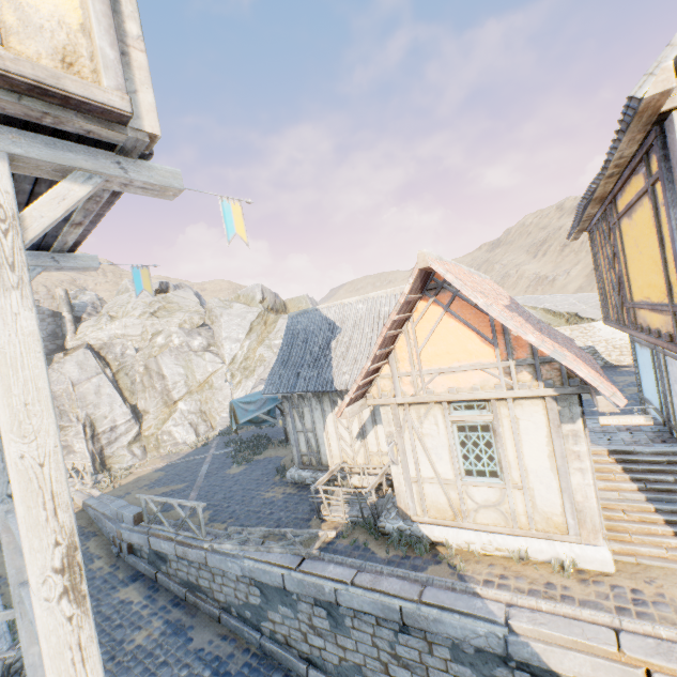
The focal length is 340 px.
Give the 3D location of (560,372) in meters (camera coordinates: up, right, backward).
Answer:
(-0.63, 4.08, -6.28)

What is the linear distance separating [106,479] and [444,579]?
16.7m

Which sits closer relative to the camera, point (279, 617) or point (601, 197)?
point (601, 197)

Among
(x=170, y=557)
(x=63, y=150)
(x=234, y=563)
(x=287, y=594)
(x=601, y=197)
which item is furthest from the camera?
(x=170, y=557)

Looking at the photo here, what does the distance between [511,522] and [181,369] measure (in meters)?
32.5

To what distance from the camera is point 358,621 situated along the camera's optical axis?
22.9 feet

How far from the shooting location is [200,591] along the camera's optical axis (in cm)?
970

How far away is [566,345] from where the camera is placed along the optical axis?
8.70 m

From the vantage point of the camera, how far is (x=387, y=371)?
802 cm

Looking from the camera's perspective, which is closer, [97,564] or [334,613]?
[334,613]

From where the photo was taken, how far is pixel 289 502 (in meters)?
11.3

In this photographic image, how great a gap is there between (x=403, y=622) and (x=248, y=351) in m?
30.4

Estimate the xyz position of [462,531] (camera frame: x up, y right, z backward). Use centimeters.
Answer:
(-426, 274, -758)

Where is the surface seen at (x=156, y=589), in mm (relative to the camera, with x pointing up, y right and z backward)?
(-7588, -5493, -10340)

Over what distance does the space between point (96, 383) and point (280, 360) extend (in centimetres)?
2803

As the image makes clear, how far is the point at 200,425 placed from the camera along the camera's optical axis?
103ft

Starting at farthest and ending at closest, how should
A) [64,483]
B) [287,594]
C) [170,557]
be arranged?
1. [170,557]
2. [287,594]
3. [64,483]

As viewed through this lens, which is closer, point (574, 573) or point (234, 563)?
point (574, 573)

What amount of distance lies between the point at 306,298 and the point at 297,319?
28.1m

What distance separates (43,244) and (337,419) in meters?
9.33

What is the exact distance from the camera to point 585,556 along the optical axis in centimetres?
641

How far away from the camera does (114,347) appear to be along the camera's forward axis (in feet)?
115

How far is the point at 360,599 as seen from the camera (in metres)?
6.77
